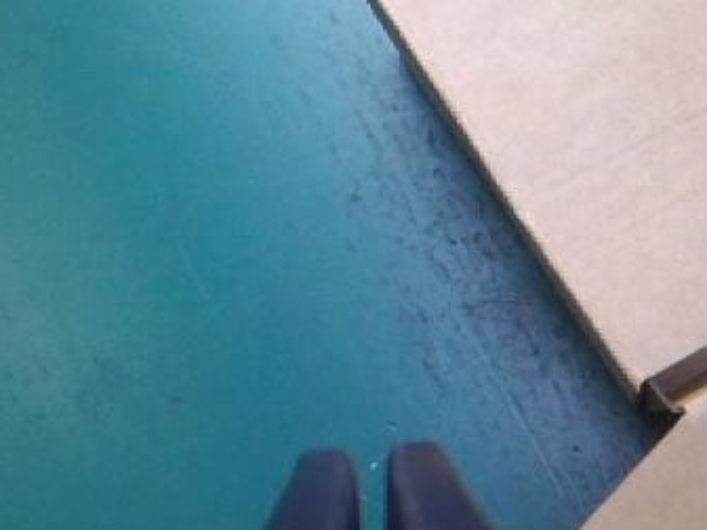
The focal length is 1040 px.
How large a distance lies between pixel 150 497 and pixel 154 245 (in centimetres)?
10.2

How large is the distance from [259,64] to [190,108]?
0.116ft

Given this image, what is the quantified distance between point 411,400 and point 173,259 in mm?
116

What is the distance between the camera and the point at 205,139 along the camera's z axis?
0.440 meters

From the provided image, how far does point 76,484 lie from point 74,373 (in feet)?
0.148

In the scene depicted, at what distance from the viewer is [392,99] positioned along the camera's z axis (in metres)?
0.427

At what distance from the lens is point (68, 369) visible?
17.01 inches

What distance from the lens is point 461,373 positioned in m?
0.394

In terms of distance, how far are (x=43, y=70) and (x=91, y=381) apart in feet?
0.474

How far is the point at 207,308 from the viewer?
42.1 centimetres

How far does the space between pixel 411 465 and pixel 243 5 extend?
0.373 metres

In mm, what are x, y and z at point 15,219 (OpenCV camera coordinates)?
(-147, -20, 455)

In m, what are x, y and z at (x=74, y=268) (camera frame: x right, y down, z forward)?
(-0.118, 0.001, 0.442)

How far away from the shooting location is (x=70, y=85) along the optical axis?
46.2cm

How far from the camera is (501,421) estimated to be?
386 millimetres

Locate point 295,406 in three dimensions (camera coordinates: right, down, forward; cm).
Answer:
(-2.2, 5.5, 40.2)

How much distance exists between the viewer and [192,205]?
17.07 inches

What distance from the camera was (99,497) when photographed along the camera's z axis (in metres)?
0.417
